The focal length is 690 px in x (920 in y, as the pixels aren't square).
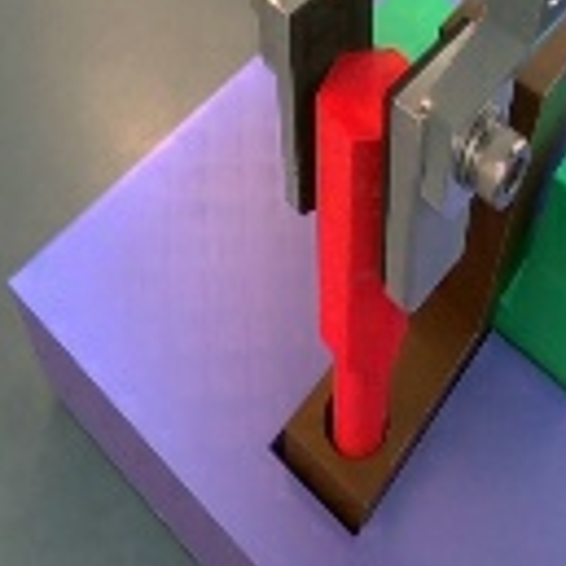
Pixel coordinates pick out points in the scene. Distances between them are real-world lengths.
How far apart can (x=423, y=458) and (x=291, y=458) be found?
40 mm

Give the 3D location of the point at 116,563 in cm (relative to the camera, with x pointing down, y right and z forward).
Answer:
(7.6, -6.0, 24.5)

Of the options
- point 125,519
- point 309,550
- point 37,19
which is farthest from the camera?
point 37,19

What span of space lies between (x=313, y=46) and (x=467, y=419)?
11.1 centimetres

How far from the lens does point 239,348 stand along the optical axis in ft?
0.73

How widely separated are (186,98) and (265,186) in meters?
0.12

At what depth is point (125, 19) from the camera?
39.3 cm

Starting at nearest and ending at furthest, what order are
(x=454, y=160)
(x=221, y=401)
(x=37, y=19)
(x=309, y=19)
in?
(x=454, y=160) → (x=309, y=19) → (x=221, y=401) → (x=37, y=19)

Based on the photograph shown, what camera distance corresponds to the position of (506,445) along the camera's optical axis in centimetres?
20.6

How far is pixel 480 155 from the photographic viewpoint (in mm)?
113

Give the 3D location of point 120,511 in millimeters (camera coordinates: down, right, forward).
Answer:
(64, -60, 255)

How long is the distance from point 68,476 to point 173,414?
7.3cm

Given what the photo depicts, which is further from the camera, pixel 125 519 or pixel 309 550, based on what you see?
pixel 125 519

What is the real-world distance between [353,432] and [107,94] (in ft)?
0.76

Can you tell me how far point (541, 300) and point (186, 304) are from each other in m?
0.12

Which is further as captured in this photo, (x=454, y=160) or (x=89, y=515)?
(x=89, y=515)

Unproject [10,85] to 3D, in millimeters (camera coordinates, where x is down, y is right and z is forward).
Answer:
(-75, -138, 367)

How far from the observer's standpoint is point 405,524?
194 millimetres

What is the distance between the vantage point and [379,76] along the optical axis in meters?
0.14

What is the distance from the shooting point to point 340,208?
145 mm

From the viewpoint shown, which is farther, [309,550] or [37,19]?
[37,19]

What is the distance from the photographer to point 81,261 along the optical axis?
0.793 feet

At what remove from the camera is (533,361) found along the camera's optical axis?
0.22m
